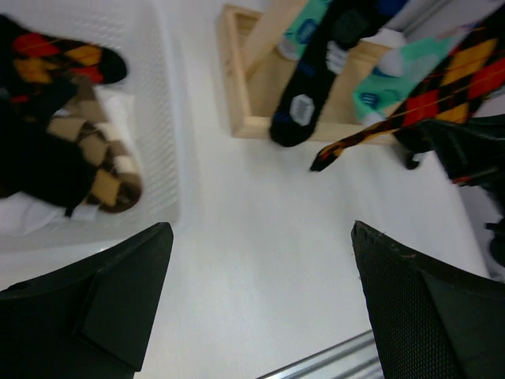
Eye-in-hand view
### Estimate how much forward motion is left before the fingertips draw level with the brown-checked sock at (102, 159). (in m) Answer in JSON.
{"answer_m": 0.200}

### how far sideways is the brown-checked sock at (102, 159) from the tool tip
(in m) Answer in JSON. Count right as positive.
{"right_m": -0.201}

